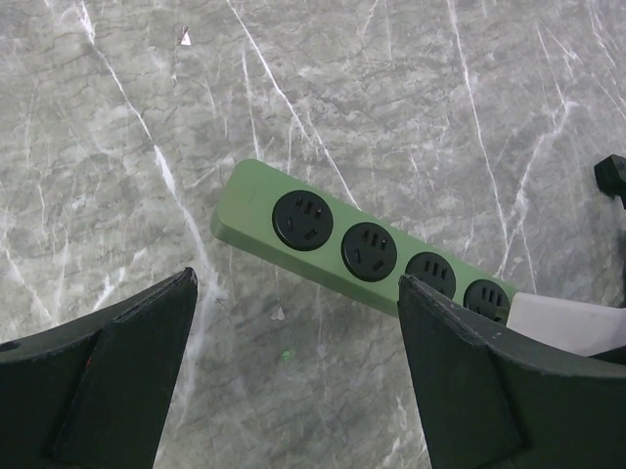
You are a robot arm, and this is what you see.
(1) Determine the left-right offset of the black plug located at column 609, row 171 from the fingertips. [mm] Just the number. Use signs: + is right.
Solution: 281
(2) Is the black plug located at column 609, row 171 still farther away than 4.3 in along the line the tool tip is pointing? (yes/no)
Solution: yes
